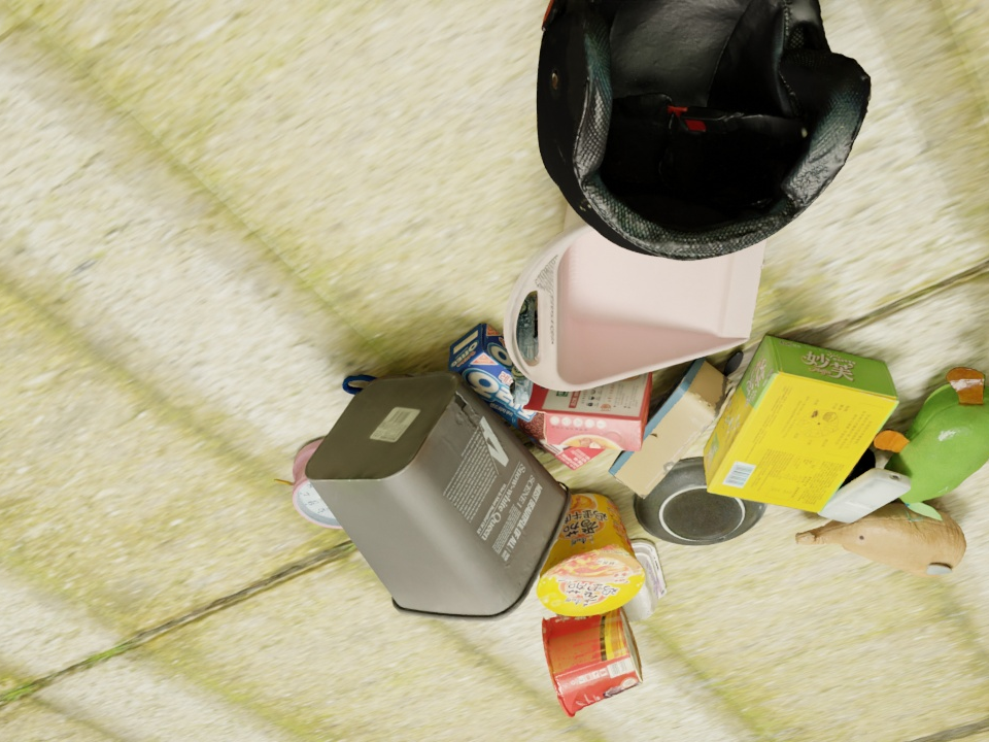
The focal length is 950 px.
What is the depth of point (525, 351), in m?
0.97
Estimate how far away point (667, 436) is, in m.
1.06
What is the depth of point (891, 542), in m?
1.21
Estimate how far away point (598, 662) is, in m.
1.22
